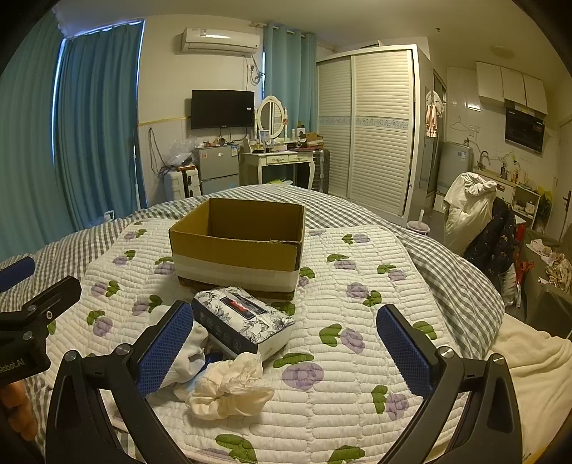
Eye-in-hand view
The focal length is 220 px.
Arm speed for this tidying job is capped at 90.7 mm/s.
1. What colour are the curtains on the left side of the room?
They are teal blue.
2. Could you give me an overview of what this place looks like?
It is a lived-in bedroom seen from above a bed, with an open box, a patterned package and some crumpled fabric lying on a quilted floral cover. Behind the bed are a small vanity, a screen on the wall and a louvred wardrobe. The right side is more cluttered, with clothes piled up near a kitchen-like area.
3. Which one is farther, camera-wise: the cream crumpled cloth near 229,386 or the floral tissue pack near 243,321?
floral tissue pack
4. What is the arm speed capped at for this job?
90.7 mm/s
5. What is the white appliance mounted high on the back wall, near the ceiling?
It is an air conditioner.
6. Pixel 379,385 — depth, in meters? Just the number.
0.215
